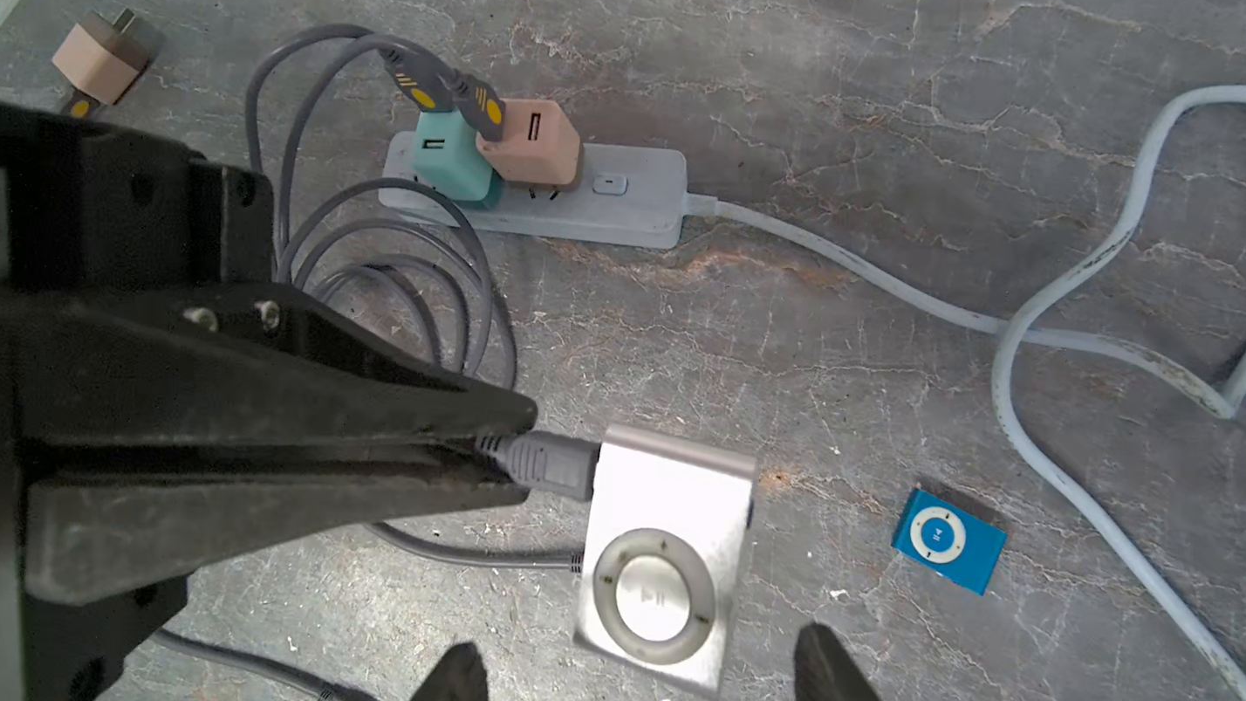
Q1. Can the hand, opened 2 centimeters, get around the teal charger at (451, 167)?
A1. no

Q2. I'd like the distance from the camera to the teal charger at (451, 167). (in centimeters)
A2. 27.9 centimeters

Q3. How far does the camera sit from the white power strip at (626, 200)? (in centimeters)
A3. 30.6 centimeters

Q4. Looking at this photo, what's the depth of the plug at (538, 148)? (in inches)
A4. 10.6 inches

